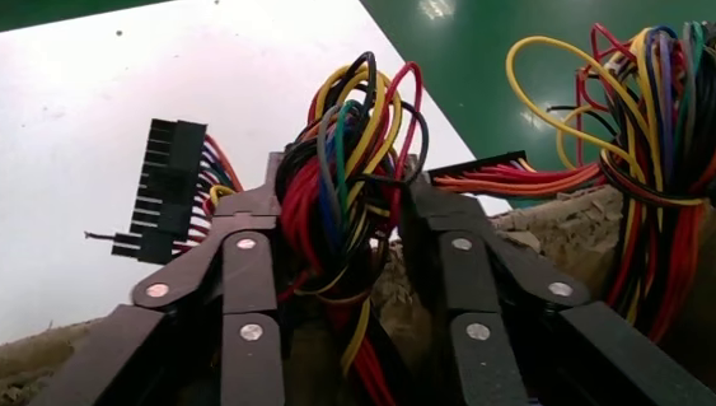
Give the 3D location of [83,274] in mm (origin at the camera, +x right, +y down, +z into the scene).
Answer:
(-242, 63, 472)

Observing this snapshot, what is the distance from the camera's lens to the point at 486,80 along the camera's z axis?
70.57 inches

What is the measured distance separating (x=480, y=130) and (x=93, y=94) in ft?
3.997

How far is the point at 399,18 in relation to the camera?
6.593ft

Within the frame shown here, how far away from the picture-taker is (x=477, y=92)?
5.754 feet

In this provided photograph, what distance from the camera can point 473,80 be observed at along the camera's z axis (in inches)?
70.46

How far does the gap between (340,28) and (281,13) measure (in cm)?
9.0

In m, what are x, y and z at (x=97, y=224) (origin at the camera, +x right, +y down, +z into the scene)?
(-0.247, 0.021, 0.508)

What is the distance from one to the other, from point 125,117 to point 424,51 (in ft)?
4.678

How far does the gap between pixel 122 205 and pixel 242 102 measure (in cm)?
18.5

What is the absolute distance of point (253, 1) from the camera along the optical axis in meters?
0.767

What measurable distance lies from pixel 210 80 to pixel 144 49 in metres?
0.118

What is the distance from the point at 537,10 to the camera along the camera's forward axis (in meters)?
2.066

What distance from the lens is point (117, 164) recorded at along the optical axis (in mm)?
559

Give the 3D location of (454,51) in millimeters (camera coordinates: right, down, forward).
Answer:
(324, -513, 1886)

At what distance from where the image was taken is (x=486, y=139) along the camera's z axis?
1626mm

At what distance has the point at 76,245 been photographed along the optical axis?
0.492 metres
